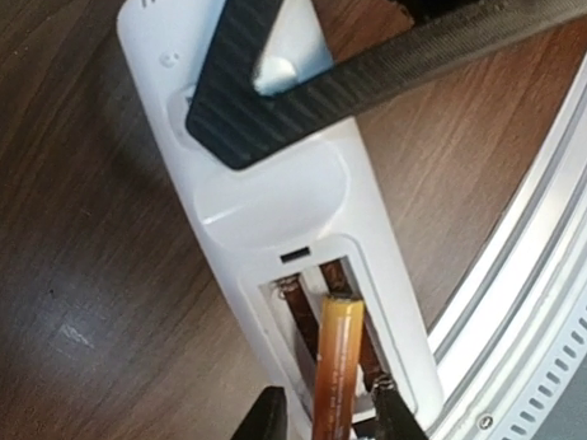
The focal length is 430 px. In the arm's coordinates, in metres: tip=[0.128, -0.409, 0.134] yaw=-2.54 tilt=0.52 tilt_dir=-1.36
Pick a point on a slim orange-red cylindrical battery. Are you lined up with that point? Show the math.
Slim orange-red cylindrical battery: at (342, 318)
Where the gripper would land: (330, 405)
Gap right in the image ≈ 0.002 m
Gap up in the image ≈ 0.023 m
Image right, in the arm's axes = (cos(yaw), sin(yaw)) = (cos(-2.54), sin(-2.54)) = (-0.824, -0.566)
Image up, in the arm's axes = (-sin(yaw), cos(yaw)) = (0.566, -0.824)
Move = gap right × image right + gap up × image up = 0.002 × (-0.824, -0.566) + 0.023 × (0.566, -0.824) = (0.011, -0.020) m
New position = tip + move = (0.128, -0.409) + (0.011, -0.020) = (0.139, -0.429) m
Distance to move = √(0.011² + (-0.020)²) = 0.023 m
Lined up (within 0.02 m)? 0.023 ≥ 0.02, so no
